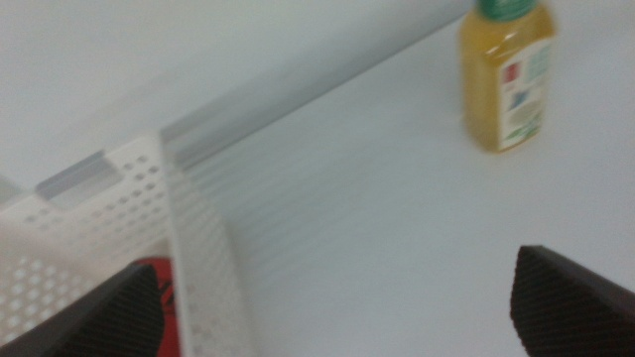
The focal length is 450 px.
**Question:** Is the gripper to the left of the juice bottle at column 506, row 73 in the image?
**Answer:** yes

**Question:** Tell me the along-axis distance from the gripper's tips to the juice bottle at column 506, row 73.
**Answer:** 24.7 cm

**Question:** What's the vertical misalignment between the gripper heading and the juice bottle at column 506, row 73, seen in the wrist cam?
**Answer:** 1.8 cm up

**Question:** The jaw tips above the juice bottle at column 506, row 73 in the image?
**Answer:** no

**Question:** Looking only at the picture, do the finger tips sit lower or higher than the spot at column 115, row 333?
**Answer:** higher

